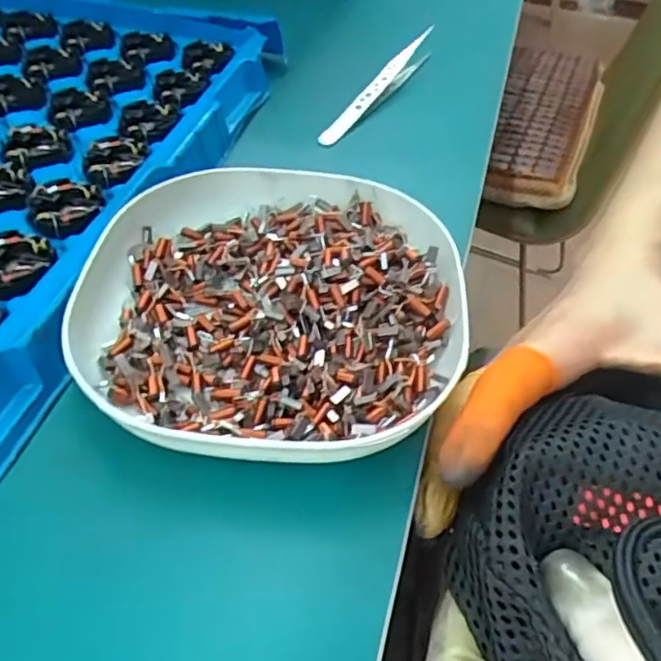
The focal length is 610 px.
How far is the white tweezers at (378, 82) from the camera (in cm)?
35.6
